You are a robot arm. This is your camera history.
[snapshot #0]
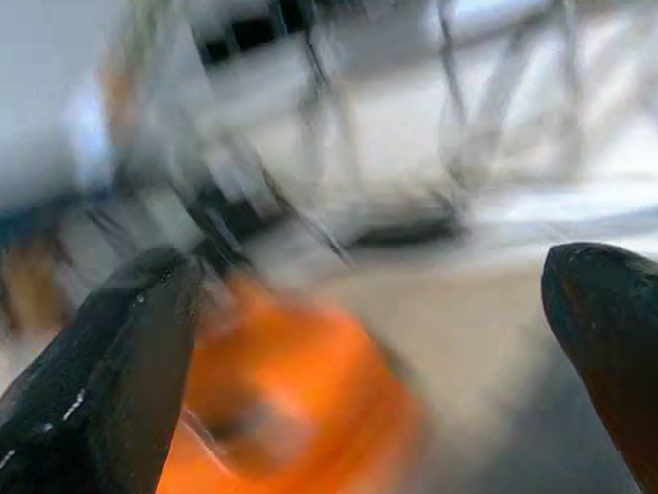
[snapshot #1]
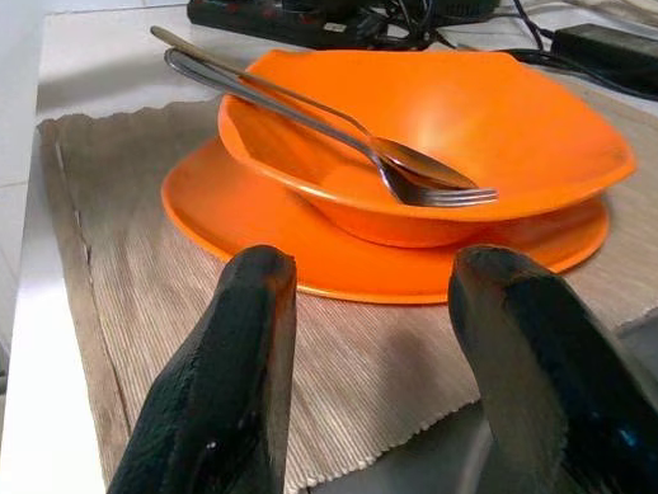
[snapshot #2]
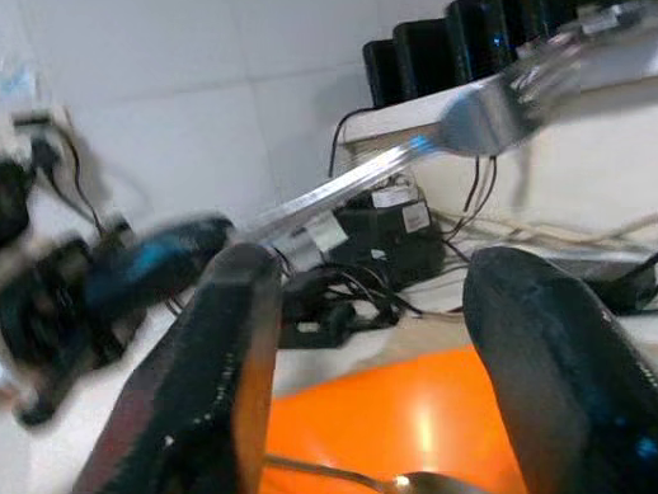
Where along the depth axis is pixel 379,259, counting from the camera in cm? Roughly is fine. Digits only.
69
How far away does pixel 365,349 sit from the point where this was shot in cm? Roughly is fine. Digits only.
55
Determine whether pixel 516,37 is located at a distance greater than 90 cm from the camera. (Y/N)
N.
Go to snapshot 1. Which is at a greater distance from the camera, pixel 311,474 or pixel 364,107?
pixel 364,107
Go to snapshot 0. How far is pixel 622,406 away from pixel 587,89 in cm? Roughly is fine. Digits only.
42
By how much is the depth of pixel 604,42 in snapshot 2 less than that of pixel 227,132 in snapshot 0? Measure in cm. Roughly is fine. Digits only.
42
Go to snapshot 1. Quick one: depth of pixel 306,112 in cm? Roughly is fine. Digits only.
30
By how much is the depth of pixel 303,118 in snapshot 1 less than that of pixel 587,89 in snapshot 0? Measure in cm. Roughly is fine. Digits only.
14
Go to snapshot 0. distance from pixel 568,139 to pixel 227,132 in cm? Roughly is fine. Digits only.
56
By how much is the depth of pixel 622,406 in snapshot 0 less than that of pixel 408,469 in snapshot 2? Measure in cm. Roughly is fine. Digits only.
23
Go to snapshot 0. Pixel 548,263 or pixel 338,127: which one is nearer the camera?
pixel 548,263
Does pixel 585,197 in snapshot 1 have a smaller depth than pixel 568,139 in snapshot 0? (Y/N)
Y.
